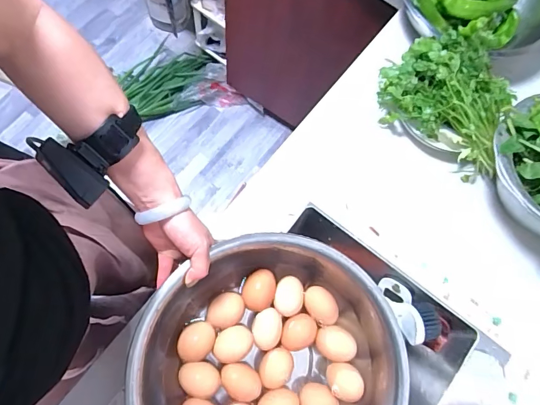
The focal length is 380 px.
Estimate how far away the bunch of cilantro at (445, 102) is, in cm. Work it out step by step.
Endpoints: (380, 70), (495, 133)
Real size ≈ 20.4 cm
Size in the image = √((495 - 380)² + (133 - 70)²) = 131 px
Depth = focal length × real size / size in the image = 380 × 20.4 / 131 = 59.2 cm
